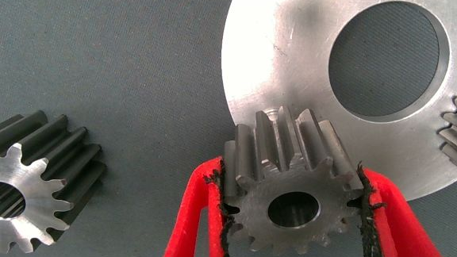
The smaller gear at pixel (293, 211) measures 0.038 metres across.
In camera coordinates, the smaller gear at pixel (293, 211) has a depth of 0.093 metres.
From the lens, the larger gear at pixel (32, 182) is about 0.113 metres away.
